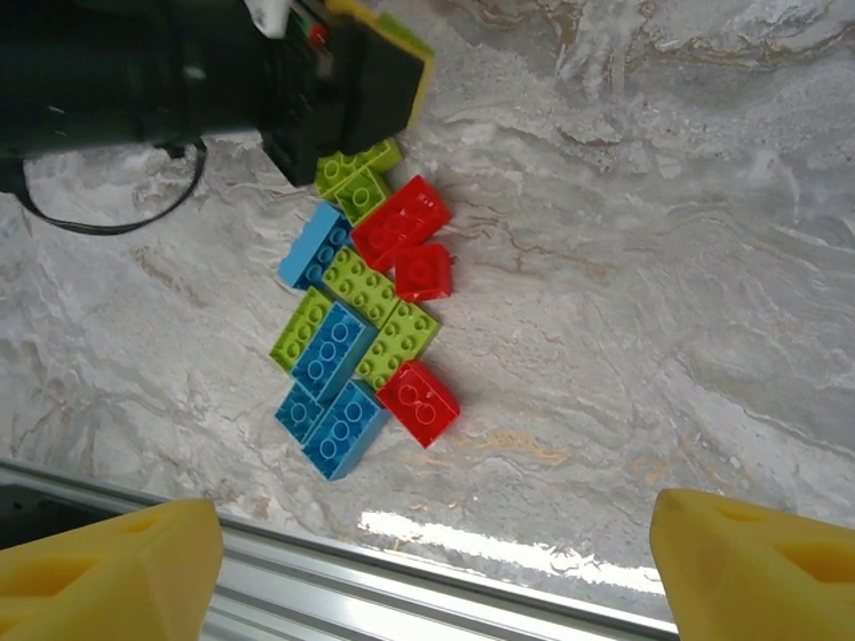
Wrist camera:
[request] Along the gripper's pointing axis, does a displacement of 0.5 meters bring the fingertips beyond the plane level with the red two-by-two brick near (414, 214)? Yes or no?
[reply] Yes.
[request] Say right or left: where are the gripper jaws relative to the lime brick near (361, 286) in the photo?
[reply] Right.
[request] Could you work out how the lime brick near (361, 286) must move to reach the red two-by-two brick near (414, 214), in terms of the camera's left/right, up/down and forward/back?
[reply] Right 0.039 meters / up 0.046 meters / back 0.025 meters.
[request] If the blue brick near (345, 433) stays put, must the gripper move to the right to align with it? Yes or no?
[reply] No.
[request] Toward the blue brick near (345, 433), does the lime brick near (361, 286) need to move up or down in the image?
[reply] Down.
